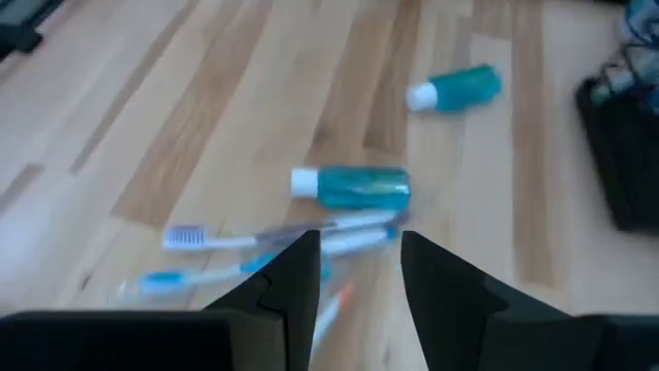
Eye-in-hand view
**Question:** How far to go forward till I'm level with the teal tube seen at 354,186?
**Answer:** ~14.5 centimeters

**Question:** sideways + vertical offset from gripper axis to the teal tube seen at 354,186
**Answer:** right 0.9 centimeters, then down 3.4 centimeters

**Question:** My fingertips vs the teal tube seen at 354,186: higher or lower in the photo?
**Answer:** lower

